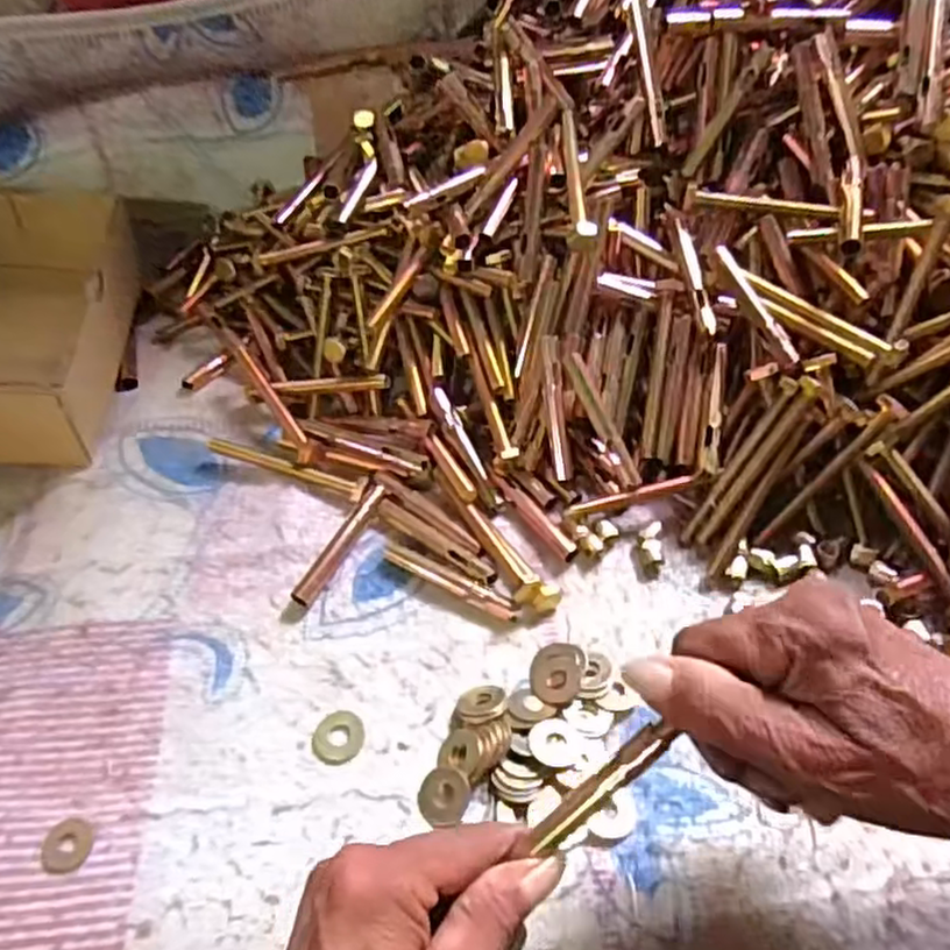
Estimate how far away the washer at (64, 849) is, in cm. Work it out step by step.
Opposite edges: (68, 818), (67, 873)
True span ≈ 2.5 cm
Apparent span = √((68 - 67)² + (873 - 818)²) = 55 px
Focal length ≈ 780 px
Depth = focal length · true span / apparent span = 780 · 2.5 / 55 = 35.5 cm
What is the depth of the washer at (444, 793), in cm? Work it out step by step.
Opposite edges: (443, 766), (443, 827)
True span ≈ 2.8 cm
Apparent span = 827 - 766 = 61 px
Depth = focal length · true span / apparent span = 780 · 2.8 / 61 = 35.8 cm
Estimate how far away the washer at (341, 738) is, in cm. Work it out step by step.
Opposite edges: (338, 710), (338, 765)
True span ≈ 2.7 cm
Apparent span = 765 - 710 = 55 px
Depth = focal length · true span / apparent span = 780 · 2.7 / 55 = 38.3 cm
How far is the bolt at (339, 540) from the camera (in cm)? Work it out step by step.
Opposite edges: (383, 486), (297, 605)
True span ≈ 8.4 cm
Apparent span = √((383 - 297)² + (605 - 486)²) = 147 px
Depth = focal length · true span / apparent span = 780 · 8.4 / 147 = 44.6 cm
